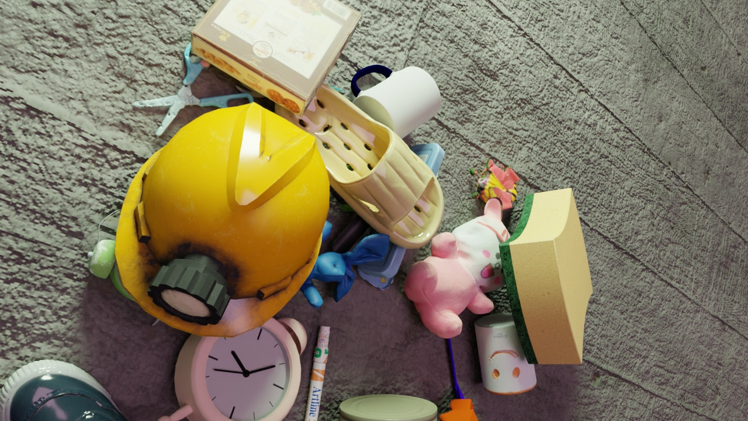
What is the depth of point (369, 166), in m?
0.610
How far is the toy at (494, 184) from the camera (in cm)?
87.6
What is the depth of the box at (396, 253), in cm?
75.3
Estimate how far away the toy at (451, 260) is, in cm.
79.6
